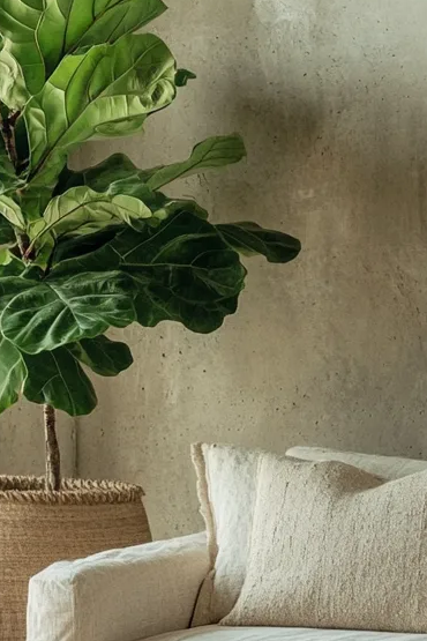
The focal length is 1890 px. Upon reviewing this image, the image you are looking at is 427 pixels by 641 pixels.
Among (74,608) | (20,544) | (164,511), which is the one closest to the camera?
(74,608)

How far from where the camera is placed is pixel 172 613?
3.78 m

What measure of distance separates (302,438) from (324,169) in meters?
0.68

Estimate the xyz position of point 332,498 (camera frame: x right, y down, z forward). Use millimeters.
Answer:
(239, 356, 3782)

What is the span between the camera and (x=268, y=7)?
15.9 feet

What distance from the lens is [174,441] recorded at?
16.3 ft

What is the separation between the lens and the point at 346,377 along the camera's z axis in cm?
470

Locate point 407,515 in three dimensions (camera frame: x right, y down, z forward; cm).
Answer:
(38, 38, 369)

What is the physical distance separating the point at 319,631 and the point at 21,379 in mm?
937

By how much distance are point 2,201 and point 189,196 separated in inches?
33.5

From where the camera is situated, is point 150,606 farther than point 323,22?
No

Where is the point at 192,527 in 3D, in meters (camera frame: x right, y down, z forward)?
(-0.06, 0.54, 4.95)

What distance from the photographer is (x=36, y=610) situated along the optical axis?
354 centimetres

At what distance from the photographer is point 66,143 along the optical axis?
4.32m

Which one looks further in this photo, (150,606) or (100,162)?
(100,162)

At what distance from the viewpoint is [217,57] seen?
4.95 meters

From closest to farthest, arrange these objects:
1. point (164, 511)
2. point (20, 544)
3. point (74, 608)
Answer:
point (74, 608) → point (20, 544) → point (164, 511)

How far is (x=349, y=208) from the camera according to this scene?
4711 mm

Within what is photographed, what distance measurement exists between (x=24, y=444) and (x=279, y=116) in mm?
1088

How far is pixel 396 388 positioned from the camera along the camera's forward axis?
4.63m

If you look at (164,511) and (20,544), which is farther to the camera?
(164,511)

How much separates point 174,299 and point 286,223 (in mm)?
600

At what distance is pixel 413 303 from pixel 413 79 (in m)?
0.54
